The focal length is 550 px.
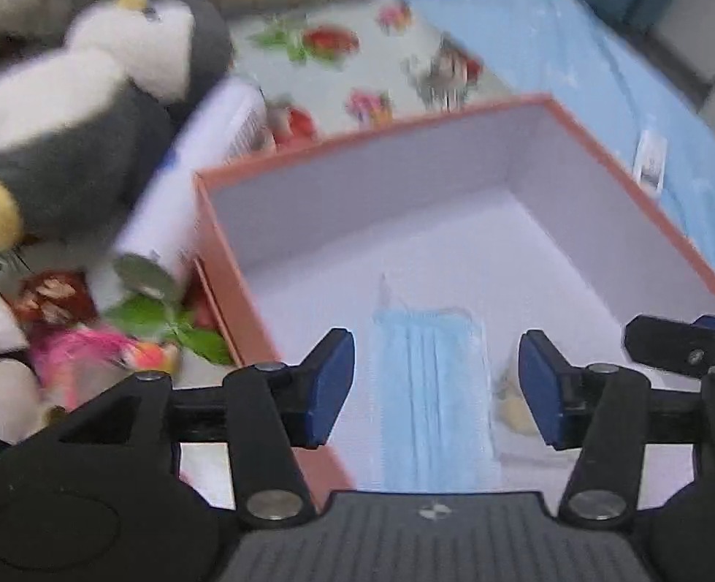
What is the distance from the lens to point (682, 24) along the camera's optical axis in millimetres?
1802

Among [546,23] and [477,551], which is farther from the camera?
[546,23]

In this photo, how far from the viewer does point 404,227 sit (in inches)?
17.96

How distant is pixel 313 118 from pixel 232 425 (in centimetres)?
47.2

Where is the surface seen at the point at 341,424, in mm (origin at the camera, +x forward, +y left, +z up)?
(358, 12, -89)

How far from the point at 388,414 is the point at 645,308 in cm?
22.6

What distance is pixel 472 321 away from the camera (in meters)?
0.419

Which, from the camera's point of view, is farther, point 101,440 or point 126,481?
point 101,440

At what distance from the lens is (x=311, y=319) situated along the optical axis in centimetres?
39.8

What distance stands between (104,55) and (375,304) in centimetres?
28.9

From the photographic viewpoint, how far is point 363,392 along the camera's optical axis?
0.373 meters

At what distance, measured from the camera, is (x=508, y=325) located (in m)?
0.423

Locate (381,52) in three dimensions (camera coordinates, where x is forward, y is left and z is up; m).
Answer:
(0.593, -0.023, 0.275)

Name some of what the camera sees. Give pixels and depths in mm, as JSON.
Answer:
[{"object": "pale blue pleated face mask", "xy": [429, 400], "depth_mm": 377}]

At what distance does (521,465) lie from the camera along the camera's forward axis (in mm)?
361

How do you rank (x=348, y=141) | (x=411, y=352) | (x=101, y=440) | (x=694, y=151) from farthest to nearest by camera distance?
(x=694, y=151), (x=411, y=352), (x=348, y=141), (x=101, y=440)

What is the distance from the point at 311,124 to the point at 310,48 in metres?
0.125

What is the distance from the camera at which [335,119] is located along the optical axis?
522 millimetres
